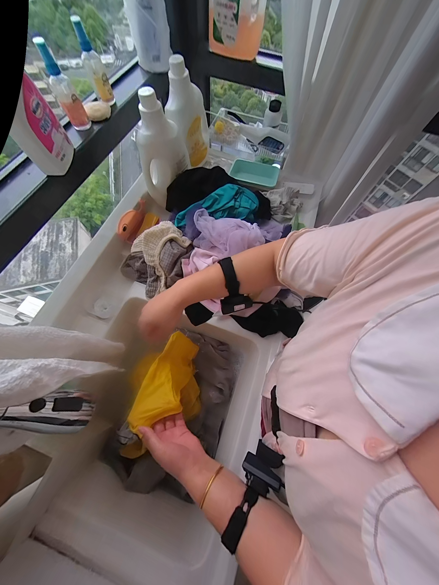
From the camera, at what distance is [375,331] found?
0.185 metres

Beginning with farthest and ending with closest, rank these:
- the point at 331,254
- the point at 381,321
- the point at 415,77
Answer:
the point at 415,77 > the point at 331,254 > the point at 381,321

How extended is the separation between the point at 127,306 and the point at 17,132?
42.2 cm

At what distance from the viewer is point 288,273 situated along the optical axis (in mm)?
348

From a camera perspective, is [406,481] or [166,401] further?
[166,401]

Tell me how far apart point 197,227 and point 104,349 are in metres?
0.383

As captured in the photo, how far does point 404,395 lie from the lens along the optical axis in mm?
145

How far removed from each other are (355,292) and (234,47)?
85.0 cm

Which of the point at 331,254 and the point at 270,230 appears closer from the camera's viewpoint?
the point at 331,254

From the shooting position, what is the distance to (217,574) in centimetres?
39.7

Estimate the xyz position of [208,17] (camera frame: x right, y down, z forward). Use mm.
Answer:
(-34, -818, 574)

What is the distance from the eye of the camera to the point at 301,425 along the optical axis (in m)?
0.252

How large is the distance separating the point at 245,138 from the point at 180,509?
118.4 cm

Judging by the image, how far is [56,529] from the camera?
1.248 ft

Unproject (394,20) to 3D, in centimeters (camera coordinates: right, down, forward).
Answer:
(40.0, -62.3, 44.2)

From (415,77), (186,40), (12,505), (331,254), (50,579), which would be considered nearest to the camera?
(331,254)

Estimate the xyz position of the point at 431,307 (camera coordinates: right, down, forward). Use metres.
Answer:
(0.168, 0.012, 0.153)

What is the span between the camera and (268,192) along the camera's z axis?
2.199 feet

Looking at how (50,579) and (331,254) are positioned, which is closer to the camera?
(331,254)

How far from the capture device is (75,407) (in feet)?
0.788

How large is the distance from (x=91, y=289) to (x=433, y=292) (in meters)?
0.689

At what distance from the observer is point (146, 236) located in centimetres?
50.4

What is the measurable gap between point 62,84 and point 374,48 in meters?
0.800
